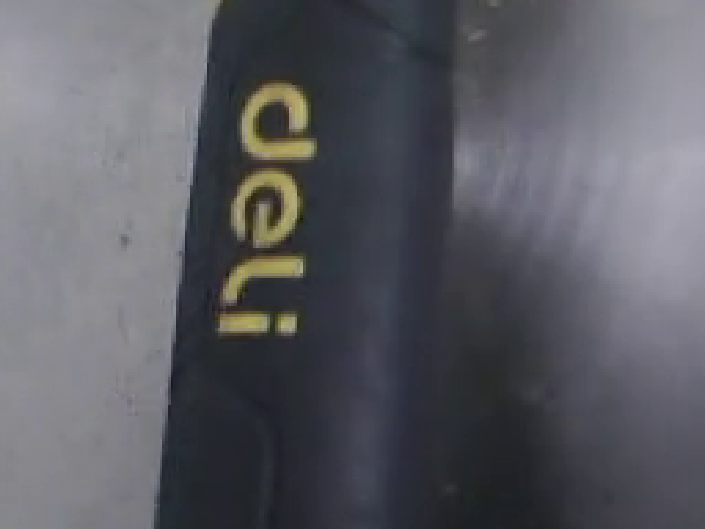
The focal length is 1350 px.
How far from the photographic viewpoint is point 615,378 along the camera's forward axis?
0.476ft

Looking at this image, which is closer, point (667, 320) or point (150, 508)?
point (667, 320)

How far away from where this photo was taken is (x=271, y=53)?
0.137m

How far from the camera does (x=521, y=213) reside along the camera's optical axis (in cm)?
15.7

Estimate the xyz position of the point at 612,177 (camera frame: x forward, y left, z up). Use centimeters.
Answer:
(15.2, -2.9, 1.0)

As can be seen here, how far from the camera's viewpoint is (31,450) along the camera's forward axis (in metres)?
0.185

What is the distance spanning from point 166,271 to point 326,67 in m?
0.056

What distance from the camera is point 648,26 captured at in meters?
0.152

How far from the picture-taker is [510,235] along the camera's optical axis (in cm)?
15.8

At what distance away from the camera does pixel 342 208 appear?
131mm

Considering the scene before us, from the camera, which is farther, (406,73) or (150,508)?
(150,508)

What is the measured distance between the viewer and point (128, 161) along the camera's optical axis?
18.8 centimetres

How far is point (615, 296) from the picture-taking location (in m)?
0.148

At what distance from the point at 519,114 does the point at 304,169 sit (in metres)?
0.038

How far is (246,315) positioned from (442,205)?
0.077 feet

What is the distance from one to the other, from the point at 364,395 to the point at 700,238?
0.042 metres

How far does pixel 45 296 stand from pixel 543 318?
74mm

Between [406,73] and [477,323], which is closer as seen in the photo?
[406,73]

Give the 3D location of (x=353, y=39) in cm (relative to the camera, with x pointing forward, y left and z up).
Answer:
(13.6, 0.0, 2.2)

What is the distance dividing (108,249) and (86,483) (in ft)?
0.104

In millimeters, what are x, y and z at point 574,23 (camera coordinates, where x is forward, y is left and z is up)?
(159, -26, 28)
